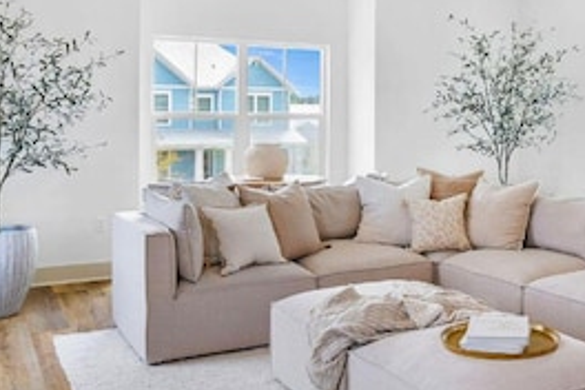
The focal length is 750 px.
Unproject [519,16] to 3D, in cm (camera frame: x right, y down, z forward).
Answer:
(239, -188, 756)

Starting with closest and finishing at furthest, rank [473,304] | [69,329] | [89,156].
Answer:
[473,304] < [69,329] < [89,156]

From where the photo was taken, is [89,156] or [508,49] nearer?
[89,156]

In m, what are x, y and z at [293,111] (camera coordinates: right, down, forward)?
(0.03, -0.81, 7.31)

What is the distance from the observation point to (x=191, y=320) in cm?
406

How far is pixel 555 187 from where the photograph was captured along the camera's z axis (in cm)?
720

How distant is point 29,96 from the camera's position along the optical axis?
578 cm

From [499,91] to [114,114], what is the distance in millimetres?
3470

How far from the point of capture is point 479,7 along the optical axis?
7431mm

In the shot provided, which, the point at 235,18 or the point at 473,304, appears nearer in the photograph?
the point at 473,304

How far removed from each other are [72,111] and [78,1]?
2.82 feet

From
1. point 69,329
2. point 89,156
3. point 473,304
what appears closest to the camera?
point 473,304

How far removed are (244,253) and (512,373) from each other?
213 centimetres

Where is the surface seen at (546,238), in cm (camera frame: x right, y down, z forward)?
(157, 27, 446)

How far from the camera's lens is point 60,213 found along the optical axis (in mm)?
6145

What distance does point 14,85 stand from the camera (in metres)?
5.82

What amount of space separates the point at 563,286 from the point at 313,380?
54.1 inches

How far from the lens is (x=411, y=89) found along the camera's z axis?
717cm

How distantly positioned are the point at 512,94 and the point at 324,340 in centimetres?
465

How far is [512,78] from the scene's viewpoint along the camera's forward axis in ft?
22.9

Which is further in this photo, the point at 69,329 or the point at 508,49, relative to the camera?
the point at 508,49

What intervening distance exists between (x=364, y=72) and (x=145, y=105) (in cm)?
202

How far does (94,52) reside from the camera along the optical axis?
6145 mm
